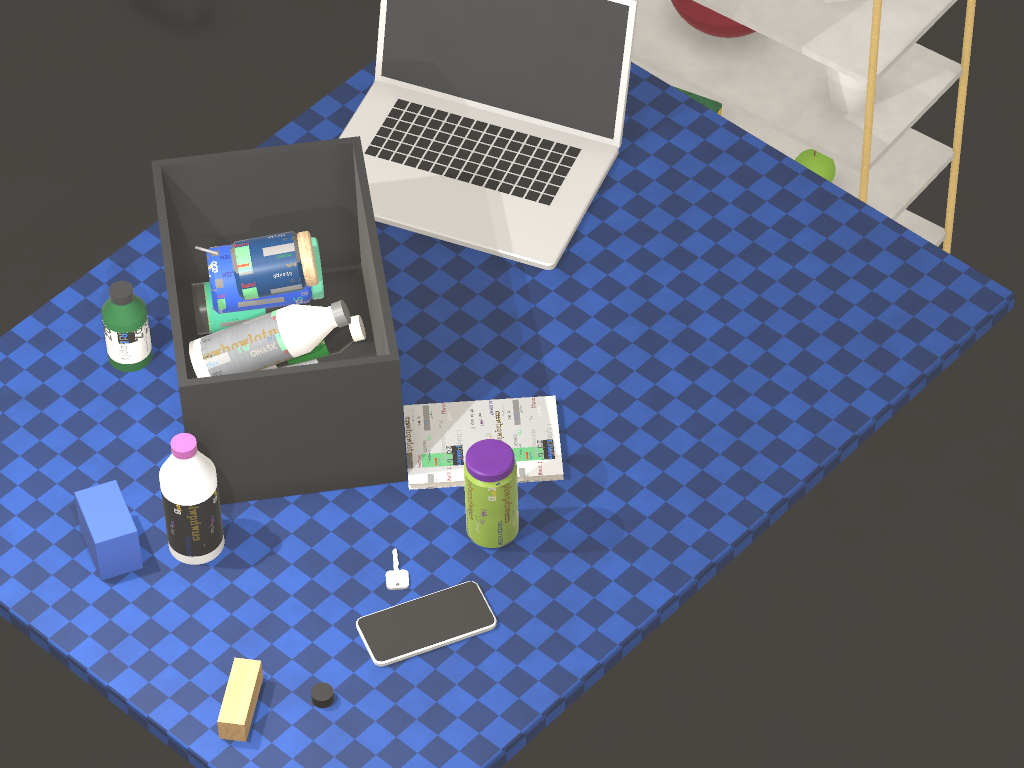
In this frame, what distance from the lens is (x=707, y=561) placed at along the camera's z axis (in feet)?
14.344

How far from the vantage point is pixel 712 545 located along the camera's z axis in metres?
4.388

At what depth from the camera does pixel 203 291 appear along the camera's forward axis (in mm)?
4590

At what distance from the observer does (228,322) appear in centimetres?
459.4

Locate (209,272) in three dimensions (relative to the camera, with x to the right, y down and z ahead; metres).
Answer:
(-0.372, -0.137, 4.514)

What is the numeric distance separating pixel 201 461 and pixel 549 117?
0.822m

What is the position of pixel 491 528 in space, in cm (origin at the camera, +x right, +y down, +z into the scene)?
(-2.4, 17.2, 435.7)

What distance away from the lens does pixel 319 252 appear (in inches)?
184.20

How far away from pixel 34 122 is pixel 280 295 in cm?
150.9

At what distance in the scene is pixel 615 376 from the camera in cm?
457.2

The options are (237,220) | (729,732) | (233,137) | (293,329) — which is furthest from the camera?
(233,137)

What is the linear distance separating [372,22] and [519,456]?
1.749 meters

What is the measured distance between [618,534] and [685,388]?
0.249 meters

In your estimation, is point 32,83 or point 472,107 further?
point 32,83

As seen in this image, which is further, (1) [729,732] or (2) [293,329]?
(1) [729,732]

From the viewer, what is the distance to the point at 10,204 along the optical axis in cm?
579.7

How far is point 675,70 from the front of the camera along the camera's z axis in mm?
5227
